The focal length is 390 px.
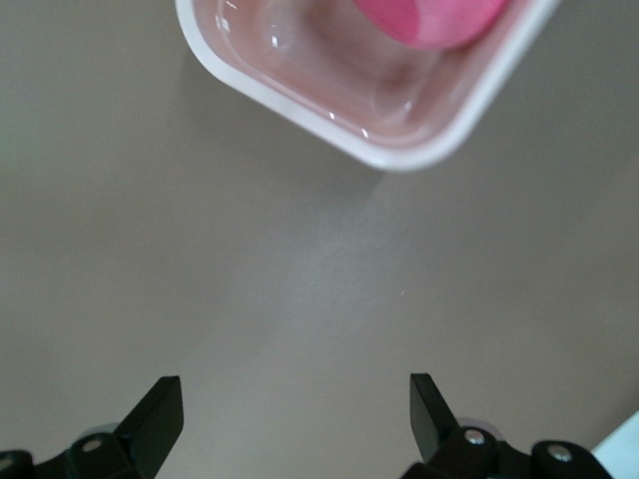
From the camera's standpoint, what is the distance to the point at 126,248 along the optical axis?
49.6cm

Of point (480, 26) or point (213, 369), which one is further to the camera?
point (213, 369)

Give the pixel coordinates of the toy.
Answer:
(430, 19)

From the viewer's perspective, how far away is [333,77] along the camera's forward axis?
1.303 feet

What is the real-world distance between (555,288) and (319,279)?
0.921ft

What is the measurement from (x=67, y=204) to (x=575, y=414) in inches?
28.05

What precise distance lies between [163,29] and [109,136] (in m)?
0.138

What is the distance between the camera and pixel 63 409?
59.5 cm

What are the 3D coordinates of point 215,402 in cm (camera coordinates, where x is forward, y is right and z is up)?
(56.1, -15.6, -23.6)

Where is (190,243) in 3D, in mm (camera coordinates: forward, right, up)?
(485, -166, -4)

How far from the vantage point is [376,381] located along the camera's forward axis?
0.520 metres

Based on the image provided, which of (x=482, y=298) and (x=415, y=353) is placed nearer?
(x=482, y=298)

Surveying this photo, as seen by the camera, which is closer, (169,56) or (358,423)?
(169,56)

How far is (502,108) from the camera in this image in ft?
1.306

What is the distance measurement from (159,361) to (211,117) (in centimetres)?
34.9

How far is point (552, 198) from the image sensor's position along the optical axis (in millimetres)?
422

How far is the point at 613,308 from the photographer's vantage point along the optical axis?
1.492 ft

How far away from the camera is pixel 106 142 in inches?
17.88
